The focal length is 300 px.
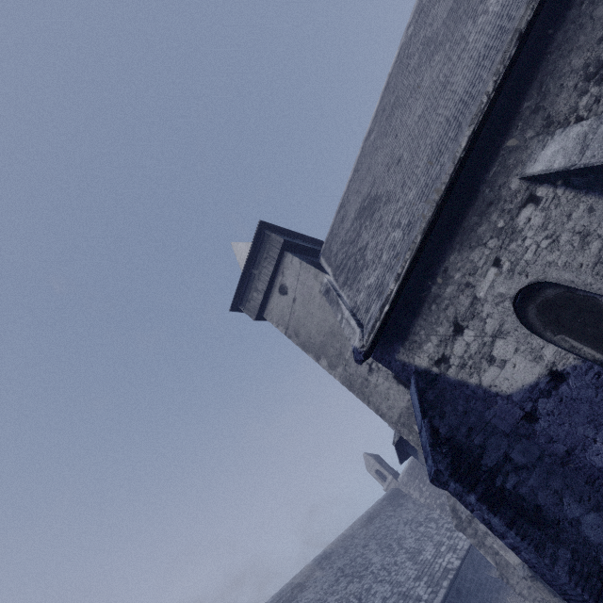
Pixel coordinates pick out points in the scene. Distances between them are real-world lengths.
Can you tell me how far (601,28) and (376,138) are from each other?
6.64m

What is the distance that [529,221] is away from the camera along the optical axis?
193 inches

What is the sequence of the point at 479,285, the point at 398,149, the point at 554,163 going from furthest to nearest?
1. the point at 398,149
2. the point at 479,285
3. the point at 554,163

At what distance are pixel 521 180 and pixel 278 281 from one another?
9095mm

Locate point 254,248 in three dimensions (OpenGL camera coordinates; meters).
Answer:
(-2.09, 2.38, -13.48)

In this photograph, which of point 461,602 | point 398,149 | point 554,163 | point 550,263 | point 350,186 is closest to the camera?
point 554,163

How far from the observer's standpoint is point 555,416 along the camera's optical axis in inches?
181

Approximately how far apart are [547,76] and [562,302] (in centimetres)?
363

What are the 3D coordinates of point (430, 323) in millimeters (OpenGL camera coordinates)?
(2524, -435, -5918)

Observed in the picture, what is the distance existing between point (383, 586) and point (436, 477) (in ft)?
57.4

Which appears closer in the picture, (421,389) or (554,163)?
(554,163)

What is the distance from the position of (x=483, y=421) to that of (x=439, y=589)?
16809 mm

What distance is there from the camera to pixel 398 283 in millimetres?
5711

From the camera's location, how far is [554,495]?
424 cm

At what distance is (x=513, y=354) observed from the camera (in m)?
4.98

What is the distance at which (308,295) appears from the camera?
11.5 metres

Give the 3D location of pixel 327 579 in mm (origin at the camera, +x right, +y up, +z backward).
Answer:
(1587, -17055, -18469)

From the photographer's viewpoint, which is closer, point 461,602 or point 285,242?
point 285,242

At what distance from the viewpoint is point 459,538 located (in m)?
19.1

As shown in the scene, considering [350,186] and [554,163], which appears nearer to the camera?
[554,163]

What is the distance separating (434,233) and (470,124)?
6.07 ft

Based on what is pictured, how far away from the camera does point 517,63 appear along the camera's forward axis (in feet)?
16.8

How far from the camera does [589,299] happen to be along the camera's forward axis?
4621 millimetres
